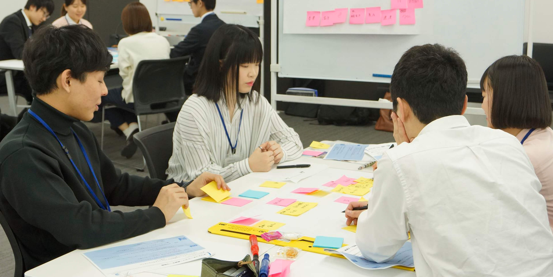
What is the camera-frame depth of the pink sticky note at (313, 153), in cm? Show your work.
Edges: (303, 151), (325, 153)
Actual size across the line of sight: about 10.4 cm
Size in pixels = sqrt((325 - 303)^2 + (153 - 151)^2) = 22 px
Focal length: about 490 px
Distance from the camera = focal length * actual size / size in pixels = 490 * 10.4 / 22 = 231.6 cm
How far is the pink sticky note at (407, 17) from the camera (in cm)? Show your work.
Edges: (399, 16), (415, 16)
Actual size across the line of sight: about 10.5 cm
Size in pixels = 415 - 399 = 16 px
Distance from the camera = focal length * actual size / size in pixels = 490 * 10.5 / 16 = 321.6 cm
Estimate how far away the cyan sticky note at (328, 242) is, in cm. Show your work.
Edges: (314, 241), (342, 243)
Actual size across the line of sight: about 7.6 cm
Size in pixels = sqrt((342 - 314)^2 + (243 - 241)^2) = 28 px
Distance from the camera = focal length * actual size / size in pixels = 490 * 7.6 / 28 = 133.0 cm
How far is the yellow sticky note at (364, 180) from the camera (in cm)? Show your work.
Edges: (354, 180), (372, 182)
Actual size across the line of sight: about 6.8 cm
Size in pixels = sqrt((372 - 354)^2 + (182 - 180)^2) = 18 px
Distance from the camera = focal length * actual size / size in pixels = 490 * 6.8 / 18 = 185.1 cm
